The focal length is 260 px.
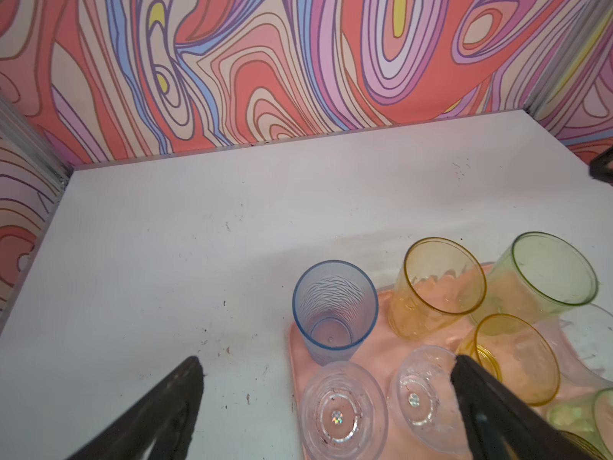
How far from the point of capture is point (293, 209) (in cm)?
49.6

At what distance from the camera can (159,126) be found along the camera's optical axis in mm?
579

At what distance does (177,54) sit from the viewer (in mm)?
490

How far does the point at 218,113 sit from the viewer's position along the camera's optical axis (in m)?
0.581

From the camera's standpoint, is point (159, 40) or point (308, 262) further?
point (159, 40)

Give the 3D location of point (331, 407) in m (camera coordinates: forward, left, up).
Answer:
(0.313, -0.031, -0.200)

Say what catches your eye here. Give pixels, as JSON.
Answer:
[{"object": "tall blue-grey glass", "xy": [334, 306]}]

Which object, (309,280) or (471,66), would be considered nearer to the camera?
(309,280)

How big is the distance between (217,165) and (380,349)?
1.533 feet

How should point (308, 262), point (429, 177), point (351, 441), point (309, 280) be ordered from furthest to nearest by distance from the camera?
point (429, 177)
point (308, 262)
point (351, 441)
point (309, 280)

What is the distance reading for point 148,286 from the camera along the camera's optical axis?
42.0cm

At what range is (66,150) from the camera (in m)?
0.583

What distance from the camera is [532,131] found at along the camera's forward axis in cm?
61.3

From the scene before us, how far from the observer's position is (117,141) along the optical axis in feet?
1.930

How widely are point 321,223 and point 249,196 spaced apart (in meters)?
0.156

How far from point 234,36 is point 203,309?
1.490 ft

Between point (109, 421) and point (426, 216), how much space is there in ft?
1.764

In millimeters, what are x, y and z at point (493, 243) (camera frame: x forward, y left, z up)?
(434, -333, -22)
